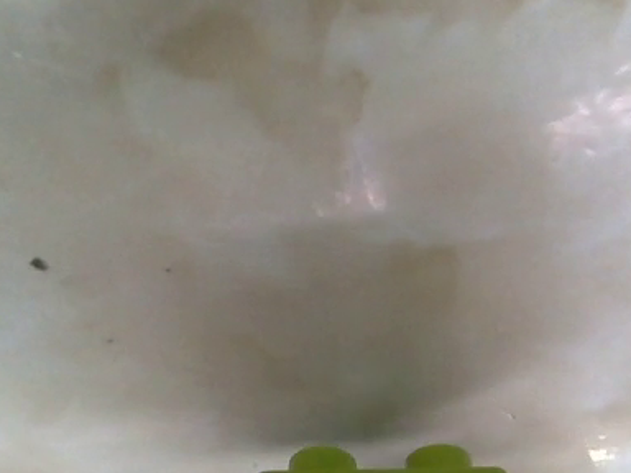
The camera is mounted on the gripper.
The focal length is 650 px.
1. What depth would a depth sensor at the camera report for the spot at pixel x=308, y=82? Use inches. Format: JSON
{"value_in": 2.7}
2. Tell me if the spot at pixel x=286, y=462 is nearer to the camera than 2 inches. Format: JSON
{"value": false}
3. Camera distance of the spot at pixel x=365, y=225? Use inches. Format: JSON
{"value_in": 3.1}
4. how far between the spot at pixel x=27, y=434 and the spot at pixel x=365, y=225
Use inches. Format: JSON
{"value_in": 2.6}
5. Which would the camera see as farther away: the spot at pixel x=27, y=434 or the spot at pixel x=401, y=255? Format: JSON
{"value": "spot at pixel x=27, y=434"}
